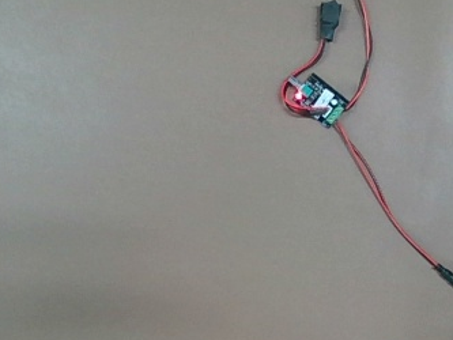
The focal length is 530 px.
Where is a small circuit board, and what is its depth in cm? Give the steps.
Location: (317, 94)
Edges: (302, 85), (340, 116)
Size in pixels = sqrt((340 - 302)**2 + (116 - 85)**2) = 49 px
Real size ~ 5.0 cm
Distance = focal length * real size / size in pixels = 530 * 5.0 / 49 = 54.1 cm
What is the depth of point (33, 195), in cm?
56.4
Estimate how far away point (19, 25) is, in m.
0.541
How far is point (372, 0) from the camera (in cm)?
54.1
